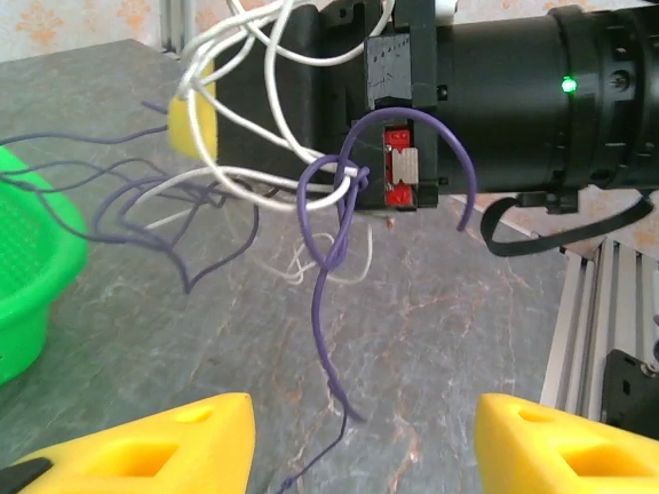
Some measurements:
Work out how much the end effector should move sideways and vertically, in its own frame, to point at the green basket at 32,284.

16.4 centimeters left, then 4.0 centimeters down

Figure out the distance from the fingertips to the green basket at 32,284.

20.6 centimeters

